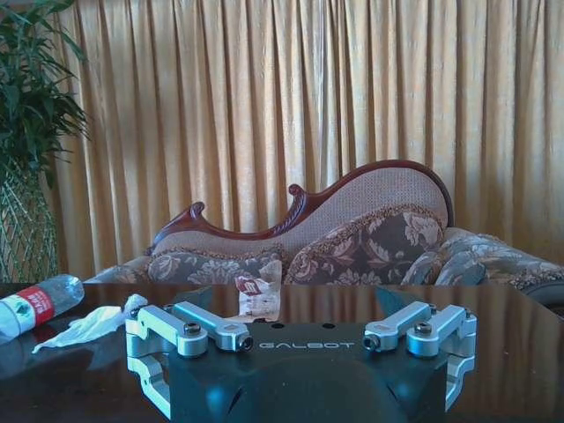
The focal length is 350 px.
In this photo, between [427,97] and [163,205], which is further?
[163,205]

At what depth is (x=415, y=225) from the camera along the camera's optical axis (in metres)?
1.532

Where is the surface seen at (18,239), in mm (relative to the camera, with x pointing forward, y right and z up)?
(1908, -1456, -144)

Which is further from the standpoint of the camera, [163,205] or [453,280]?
[163,205]

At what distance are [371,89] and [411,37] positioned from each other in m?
0.405

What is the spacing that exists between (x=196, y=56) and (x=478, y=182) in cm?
209.3

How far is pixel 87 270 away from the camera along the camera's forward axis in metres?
2.687

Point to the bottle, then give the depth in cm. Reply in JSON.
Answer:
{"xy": [34, 304], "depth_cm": 54.4}

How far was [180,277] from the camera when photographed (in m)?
1.673

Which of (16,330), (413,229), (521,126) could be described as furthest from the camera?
(521,126)

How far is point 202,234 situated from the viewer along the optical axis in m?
1.938

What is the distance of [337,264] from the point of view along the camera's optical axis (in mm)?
1576

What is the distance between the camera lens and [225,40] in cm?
234.9

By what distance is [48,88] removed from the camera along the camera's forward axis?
1953 mm

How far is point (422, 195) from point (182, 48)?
1870 millimetres

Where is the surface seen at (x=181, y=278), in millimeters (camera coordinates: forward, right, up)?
(1671, -469, -313)

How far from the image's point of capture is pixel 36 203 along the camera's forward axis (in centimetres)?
198.3

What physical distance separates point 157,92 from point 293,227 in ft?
4.753
